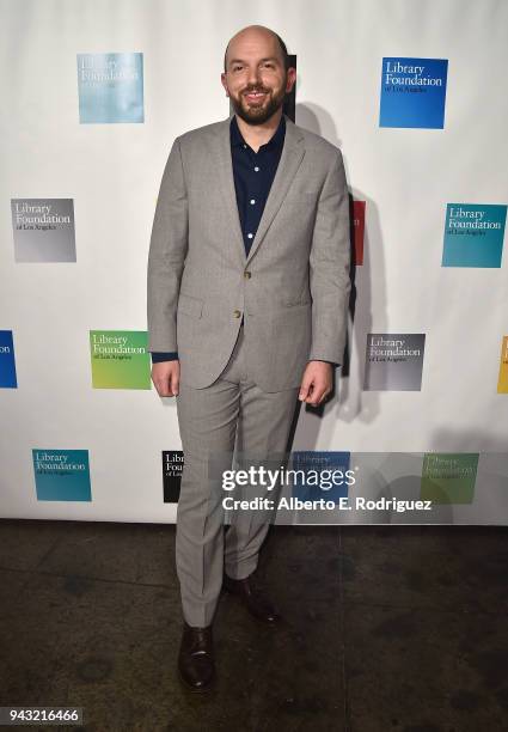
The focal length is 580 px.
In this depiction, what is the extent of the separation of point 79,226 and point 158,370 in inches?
35.1

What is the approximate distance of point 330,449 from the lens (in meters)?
2.58

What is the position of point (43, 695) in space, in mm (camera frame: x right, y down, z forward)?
(-622, 973, 1716)

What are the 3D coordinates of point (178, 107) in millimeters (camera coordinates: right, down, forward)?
(-291, -1002, 2248)

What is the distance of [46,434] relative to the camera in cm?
260

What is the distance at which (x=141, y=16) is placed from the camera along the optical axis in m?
2.19

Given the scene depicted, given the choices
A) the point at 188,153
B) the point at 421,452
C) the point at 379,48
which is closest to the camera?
the point at 188,153

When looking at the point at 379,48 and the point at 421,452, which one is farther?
the point at 421,452

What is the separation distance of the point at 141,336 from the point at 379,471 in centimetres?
123

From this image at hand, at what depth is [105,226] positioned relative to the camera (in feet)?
7.74

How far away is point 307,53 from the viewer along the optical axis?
86.4 inches

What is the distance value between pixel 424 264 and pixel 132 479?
5.22ft

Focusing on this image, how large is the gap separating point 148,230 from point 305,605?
1.58 m

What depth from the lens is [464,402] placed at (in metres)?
2.56

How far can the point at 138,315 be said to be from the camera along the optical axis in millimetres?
2455

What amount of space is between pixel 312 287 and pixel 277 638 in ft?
3.90

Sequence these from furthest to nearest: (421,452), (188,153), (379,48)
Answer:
(421,452), (379,48), (188,153)

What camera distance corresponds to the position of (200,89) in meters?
2.23

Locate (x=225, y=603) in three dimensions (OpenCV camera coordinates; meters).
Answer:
(-0.11, 0.88, 2.16)

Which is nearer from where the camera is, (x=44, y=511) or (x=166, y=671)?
(x=166, y=671)

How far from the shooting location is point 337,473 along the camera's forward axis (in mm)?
2619

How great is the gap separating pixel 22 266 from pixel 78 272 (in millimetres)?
236
